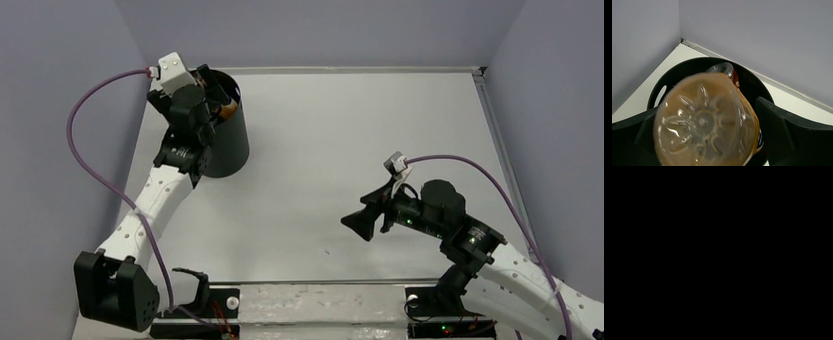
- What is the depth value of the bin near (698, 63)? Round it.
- approx. 25 centimetres
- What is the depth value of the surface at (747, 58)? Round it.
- approx. 57 centimetres
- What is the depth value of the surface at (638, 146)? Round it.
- approx. 8 centimetres
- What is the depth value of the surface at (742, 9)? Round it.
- approx. 43 centimetres
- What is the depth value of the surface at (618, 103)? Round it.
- approx. 43 centimetres
